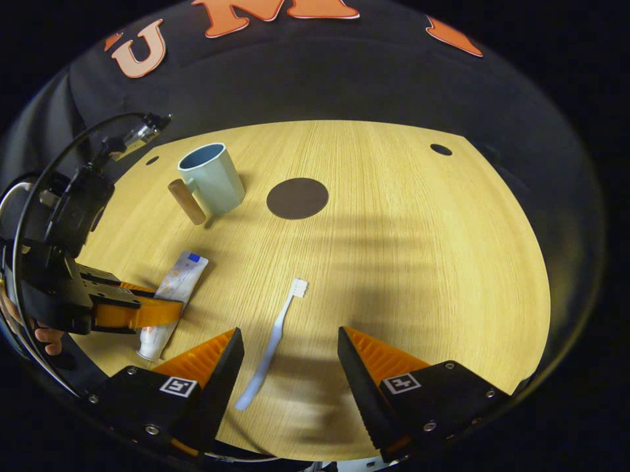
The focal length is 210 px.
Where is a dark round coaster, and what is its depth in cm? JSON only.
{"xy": [297, 197], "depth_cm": 31.4}
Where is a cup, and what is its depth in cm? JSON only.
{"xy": [212, 184], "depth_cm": 28.1}
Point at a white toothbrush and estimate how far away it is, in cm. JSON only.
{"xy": [300, 284], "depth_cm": 22.5}
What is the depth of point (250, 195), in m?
0.341
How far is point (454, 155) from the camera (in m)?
0.322
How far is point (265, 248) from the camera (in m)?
0.269
